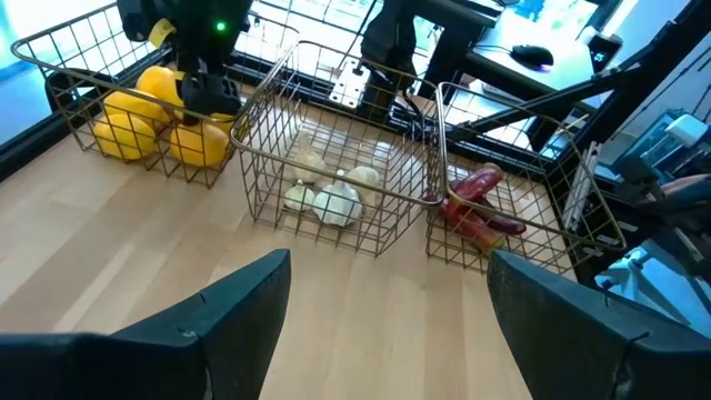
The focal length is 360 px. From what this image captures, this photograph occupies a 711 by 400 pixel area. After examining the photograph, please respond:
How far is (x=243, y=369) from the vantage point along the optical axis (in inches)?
3.00

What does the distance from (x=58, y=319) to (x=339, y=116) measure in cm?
47.1

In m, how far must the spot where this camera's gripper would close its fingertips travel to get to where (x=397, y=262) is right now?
0.338

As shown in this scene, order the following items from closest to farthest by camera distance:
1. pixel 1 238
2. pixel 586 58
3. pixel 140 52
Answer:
pixel 1 238, pixel 140 52, pixel 586 58

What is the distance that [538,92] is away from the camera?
0.867 meters

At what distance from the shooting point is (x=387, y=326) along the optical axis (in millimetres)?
378

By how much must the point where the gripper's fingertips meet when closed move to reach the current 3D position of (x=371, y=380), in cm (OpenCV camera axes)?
(0.2, 14.7, 22.6)

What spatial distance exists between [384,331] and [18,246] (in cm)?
35.8

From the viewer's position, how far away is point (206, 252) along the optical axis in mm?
379

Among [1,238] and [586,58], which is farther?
[586,58]

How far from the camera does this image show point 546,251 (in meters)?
0.533

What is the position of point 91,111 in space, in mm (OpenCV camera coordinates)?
(-343, -118, 458)

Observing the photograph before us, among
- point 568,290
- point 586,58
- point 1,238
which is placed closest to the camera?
point 568,290

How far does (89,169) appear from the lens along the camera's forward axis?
1.348 ft

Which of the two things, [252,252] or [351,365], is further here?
[252,252]

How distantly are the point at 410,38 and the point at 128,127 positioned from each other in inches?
15.84

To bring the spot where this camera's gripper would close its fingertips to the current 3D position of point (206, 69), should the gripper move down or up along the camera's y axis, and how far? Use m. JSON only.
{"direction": "up", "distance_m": 0.156}

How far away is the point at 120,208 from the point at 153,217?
0.036 m

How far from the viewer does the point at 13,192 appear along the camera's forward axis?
36.6 centimetres

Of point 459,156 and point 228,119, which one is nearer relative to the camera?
point 228,119

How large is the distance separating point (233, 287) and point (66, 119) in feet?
1.620

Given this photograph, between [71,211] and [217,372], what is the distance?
0.408 metres

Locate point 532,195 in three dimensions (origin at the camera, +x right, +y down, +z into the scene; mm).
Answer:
(305, -14, 629)

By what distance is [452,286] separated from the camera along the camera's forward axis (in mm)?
440

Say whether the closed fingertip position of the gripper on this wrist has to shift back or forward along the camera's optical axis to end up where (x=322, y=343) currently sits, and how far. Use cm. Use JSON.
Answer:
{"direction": "forward", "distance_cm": 23.7}

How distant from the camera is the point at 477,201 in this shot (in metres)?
0.505

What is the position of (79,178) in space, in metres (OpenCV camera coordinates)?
(-0.313, -0.028, 0.399)
